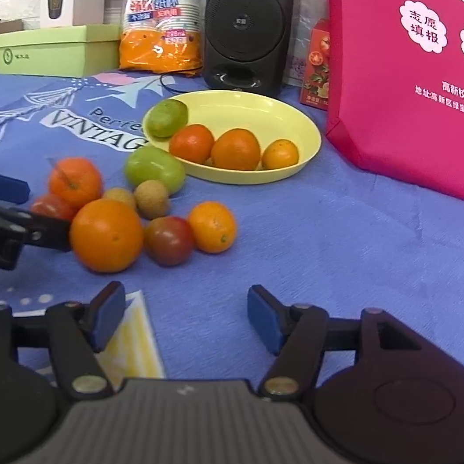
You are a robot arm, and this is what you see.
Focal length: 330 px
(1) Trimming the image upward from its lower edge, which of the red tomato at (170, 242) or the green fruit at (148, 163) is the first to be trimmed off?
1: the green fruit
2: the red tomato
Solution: 2
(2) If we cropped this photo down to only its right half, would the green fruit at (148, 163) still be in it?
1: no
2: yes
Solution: 1
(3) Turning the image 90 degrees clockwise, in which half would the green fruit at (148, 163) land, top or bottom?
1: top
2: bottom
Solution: 1
